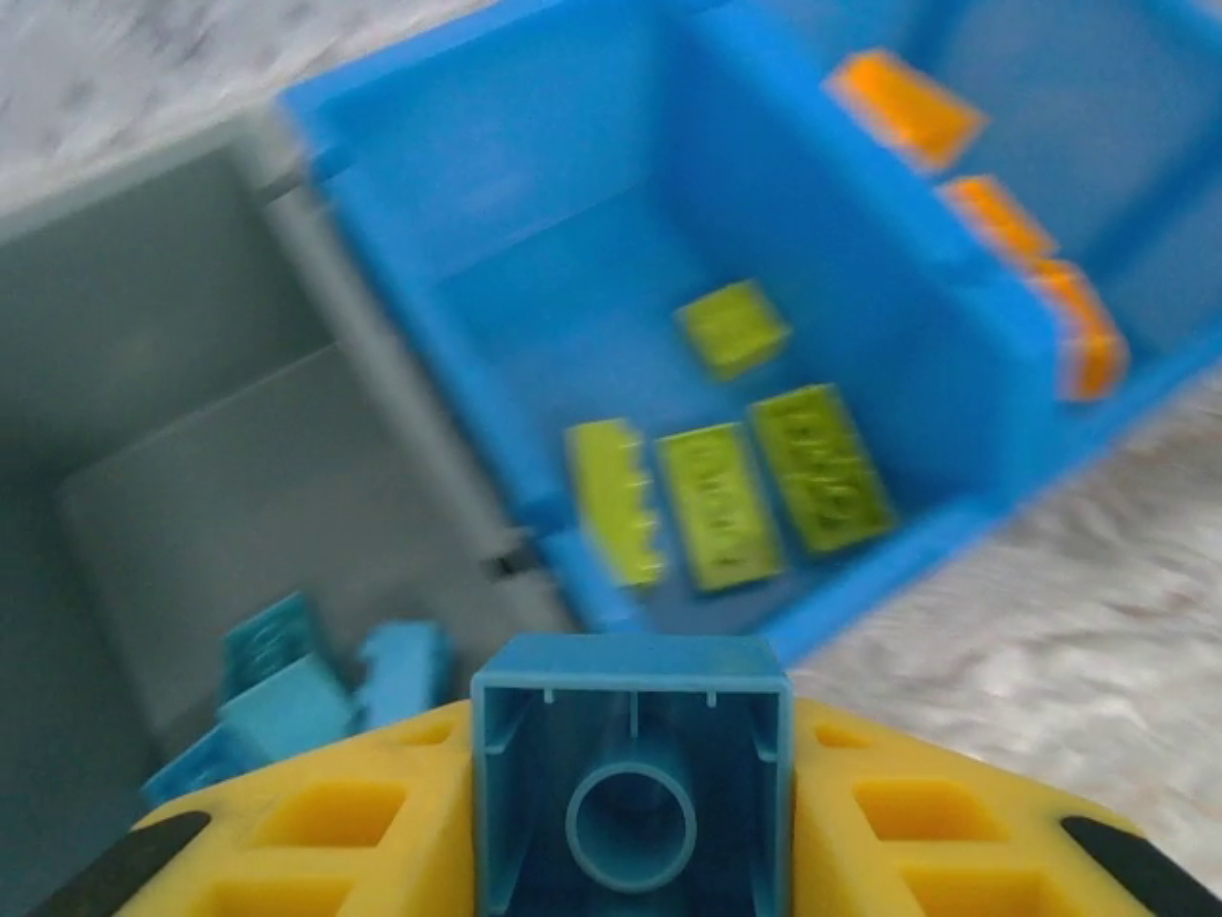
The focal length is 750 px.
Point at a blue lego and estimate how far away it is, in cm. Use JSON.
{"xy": [634, 753], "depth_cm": 7.5}
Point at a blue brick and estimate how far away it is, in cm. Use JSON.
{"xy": [298, 711], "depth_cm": 24.3}
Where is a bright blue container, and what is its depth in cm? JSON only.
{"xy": [545, 172], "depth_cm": 32.1}
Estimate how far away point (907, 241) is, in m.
0.225
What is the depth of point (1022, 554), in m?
0.305
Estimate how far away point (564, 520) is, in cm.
19.1
